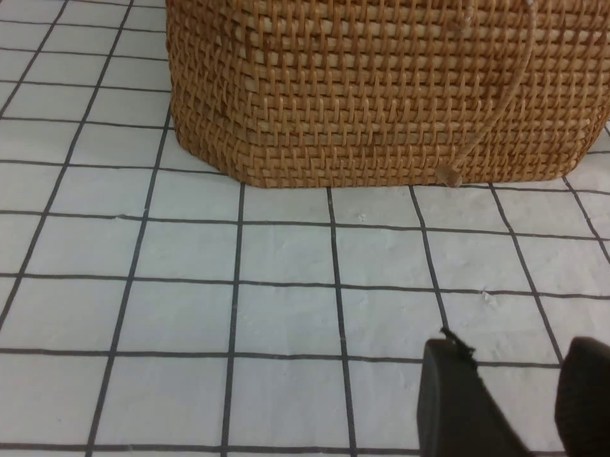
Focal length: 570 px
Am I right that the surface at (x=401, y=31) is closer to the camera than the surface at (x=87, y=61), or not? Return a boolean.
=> True
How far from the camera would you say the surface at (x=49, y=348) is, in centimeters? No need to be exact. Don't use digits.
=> Twenty-four centimetres
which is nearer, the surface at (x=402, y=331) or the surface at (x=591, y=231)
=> The surface at (x=402, y=331)
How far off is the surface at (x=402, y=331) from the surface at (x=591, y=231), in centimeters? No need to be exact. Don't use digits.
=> Fourteen centimetres
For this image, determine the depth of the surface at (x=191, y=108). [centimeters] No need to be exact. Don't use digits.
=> Thirty-one centimetres
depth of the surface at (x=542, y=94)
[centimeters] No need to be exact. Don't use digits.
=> Thirty-one centimetres
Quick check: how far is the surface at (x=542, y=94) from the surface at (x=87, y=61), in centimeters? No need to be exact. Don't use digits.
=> Thirty centimetres
